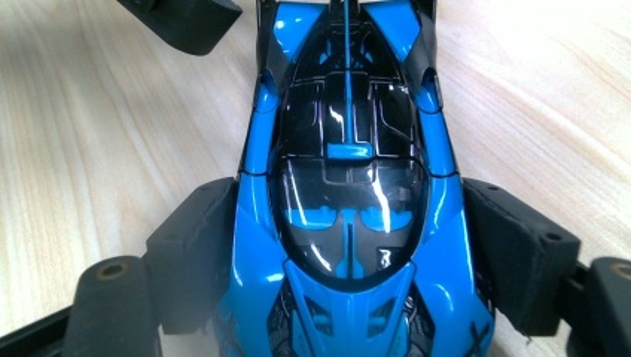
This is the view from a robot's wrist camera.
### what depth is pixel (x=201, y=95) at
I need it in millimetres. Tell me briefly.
Roughly 146 mm.

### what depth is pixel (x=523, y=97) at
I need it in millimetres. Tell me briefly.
Roughly 134 mm.

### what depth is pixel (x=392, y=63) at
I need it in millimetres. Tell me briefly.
Roughly 106 mm.

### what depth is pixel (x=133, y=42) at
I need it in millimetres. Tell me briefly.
Roughly 168 mm.

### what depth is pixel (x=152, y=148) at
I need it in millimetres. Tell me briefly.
Roughly 133 mm.

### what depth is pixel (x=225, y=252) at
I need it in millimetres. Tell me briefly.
Roughly 77 mm.

